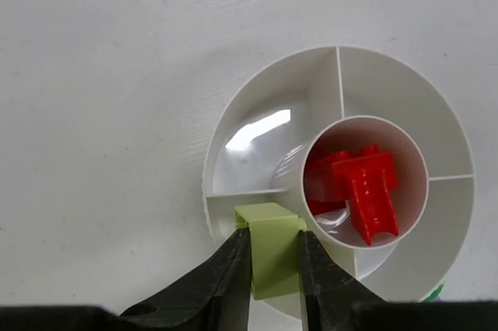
- Dragging the red legos near (364, 192) to the left in the image: toward the centre or away from the centre?
(A) toward the centre
(B) away from the centre
- A
- Which of the yellow-green lego near (272, 255) or the red legos near (364, 192) would a right-to-left scan of the image pass over second?
(A) the yellow-green lego
(B) the red legos
- A
